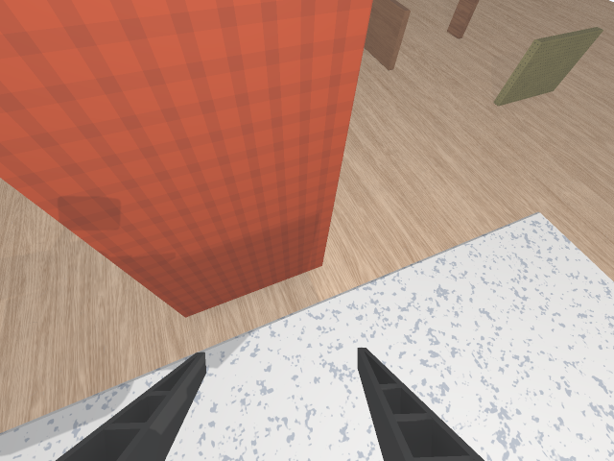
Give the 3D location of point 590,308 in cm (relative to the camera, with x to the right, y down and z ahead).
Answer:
(21.3, 5.9, 20.4)

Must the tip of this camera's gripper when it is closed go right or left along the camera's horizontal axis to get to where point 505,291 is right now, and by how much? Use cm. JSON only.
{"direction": "right", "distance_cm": 16.3}

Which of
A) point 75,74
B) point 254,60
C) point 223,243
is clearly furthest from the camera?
point 223,243

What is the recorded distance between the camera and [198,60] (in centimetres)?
35.4

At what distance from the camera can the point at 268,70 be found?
0.401 m

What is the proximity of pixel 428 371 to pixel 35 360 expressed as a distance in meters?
1.272

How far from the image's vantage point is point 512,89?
169.3 cm

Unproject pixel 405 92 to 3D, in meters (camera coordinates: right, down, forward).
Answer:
(0.664, -0.930, 1.828)

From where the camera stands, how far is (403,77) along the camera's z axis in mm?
1932

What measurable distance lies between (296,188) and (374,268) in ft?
2.041

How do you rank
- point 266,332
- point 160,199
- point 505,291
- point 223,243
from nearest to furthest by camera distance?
point 266,332, point 505,291, point 160,199, point 223,243

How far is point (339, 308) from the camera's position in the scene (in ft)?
0.648

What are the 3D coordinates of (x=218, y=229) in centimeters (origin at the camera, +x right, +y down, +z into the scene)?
(-21.5, -0.3, 65.5)

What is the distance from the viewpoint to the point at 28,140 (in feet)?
1.153

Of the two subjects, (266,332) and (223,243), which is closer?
(266,332)

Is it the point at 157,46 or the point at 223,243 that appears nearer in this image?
the point at 157,46

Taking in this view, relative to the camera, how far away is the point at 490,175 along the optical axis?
1439 mm

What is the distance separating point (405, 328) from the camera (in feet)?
0.628

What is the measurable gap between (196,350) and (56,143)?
78.2cm

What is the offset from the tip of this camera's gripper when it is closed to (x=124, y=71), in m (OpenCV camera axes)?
(-0.214, -0.249, 0.220)

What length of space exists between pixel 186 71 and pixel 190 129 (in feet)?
0.285

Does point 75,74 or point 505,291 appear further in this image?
point 75,74

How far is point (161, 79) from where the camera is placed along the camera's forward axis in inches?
14.00

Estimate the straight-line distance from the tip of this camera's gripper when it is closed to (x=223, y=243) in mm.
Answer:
634

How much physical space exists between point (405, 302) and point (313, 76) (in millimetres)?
387

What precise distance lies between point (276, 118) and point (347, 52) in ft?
0.499
